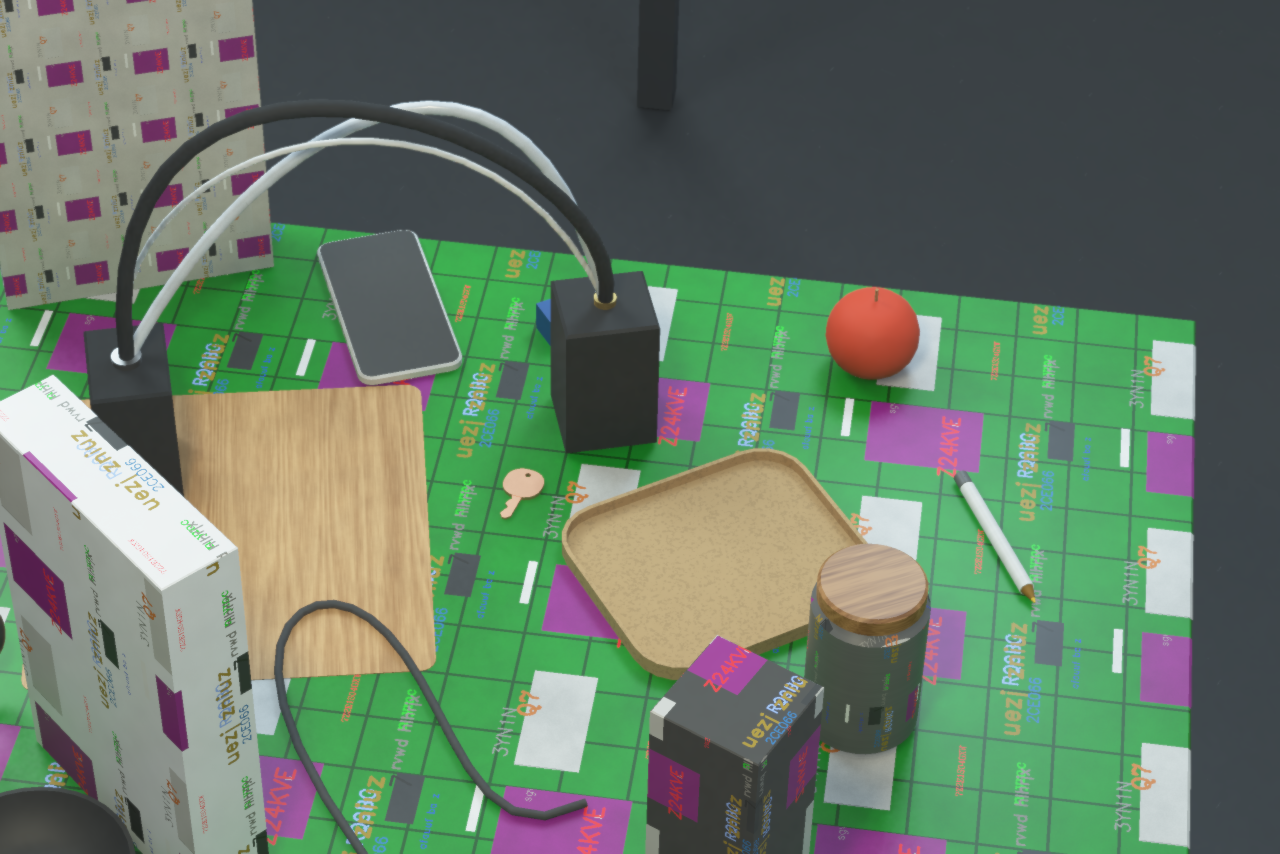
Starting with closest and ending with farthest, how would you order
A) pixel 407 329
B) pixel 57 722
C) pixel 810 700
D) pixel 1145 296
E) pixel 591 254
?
pixel 810 700 < pixel 57 722 < pixel 591 254 < pixel 407 329 < pixel 1145 296

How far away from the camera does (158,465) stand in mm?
2047

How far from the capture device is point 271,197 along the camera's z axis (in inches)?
138.31

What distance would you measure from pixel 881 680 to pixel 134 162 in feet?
2.239

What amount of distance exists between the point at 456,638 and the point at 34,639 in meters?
0.294

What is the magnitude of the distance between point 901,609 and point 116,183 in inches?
27.10

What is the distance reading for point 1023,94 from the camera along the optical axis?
145.12 inches

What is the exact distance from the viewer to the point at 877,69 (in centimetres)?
371.8

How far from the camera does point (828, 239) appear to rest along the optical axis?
136.89 inches

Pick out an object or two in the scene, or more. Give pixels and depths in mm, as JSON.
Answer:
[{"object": "pen", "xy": [995, 534], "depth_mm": 2061}]

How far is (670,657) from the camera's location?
1982mm

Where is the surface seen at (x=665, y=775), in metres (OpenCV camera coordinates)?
(0.014, 0.196, 1.702)

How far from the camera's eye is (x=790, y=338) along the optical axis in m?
2.219

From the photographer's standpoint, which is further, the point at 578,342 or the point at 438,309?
the point at 438,309

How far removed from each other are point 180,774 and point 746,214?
1.865 m

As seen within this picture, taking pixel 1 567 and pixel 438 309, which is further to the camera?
pixel 438 309

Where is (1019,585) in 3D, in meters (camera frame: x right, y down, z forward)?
(0.254, 0.106, 2.030)

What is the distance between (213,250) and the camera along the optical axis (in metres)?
2.240
